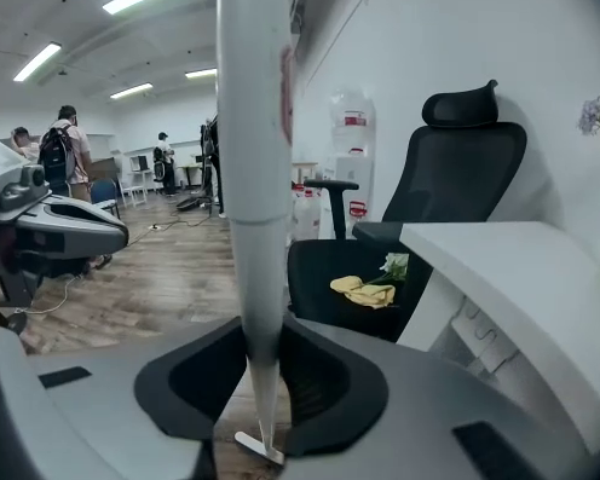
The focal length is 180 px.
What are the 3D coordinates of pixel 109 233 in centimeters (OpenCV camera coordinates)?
(-16.6, -0.4, 10.8)

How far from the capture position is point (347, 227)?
4.196 feet

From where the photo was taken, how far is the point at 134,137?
3.691 meters

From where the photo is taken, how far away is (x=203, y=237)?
196.5cm

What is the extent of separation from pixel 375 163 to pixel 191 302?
163.1cm

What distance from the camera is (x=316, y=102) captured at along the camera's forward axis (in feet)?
7.904

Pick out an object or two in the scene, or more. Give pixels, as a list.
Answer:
- broom (255, 167)

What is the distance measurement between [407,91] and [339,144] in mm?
606

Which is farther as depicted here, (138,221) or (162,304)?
(138,221)

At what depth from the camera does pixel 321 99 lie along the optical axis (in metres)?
2.197

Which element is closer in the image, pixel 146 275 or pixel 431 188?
pixel 431 188

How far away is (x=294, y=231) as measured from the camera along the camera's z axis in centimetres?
194.9

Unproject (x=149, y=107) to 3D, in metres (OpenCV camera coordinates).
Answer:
(-4.219, -3.954, 3.414)

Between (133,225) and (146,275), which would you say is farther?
(133,225)

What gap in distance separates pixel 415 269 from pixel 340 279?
29.5 centimetres

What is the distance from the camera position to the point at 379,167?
1240mm

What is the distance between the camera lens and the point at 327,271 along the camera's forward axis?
679mm

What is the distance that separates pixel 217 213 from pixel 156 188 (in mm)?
3812
